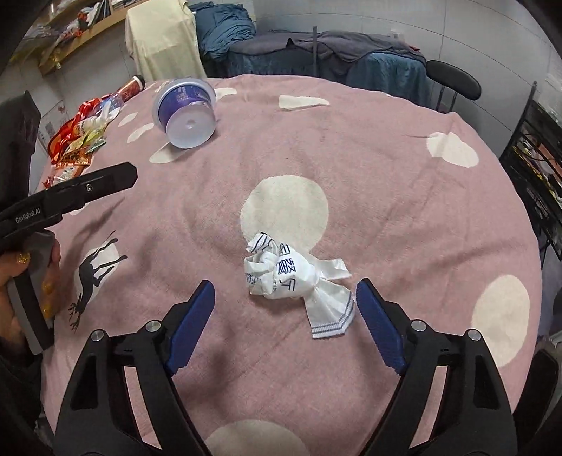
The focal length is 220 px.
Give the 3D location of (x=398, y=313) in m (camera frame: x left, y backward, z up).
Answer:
(-0.049, -0.080, -0.038)

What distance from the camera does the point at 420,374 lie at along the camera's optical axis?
0.154ft

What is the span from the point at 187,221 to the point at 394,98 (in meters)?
0.315

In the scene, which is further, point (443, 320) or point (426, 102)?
point (426, 102)

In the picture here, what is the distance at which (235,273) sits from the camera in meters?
0.155

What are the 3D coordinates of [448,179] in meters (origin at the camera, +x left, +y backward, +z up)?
(-0.141, -0.145, 0.041)

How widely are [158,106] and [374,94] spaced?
0.311 meters

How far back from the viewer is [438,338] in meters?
0.061

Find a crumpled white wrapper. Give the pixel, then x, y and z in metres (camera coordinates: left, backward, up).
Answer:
(299, 277), at (-0.009, -0.132, -0.032)

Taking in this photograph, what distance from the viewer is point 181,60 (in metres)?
0.972

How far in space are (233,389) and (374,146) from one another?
22.9cm

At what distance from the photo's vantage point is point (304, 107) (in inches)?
9.53

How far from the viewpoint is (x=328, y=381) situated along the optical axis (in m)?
0.109

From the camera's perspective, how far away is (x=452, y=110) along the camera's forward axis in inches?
28.70

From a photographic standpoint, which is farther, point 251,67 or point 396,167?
point 251,67

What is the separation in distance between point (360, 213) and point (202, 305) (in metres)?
0.123

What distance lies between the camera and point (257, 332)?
0.135 meters

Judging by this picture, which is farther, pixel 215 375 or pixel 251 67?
pixel 251 67
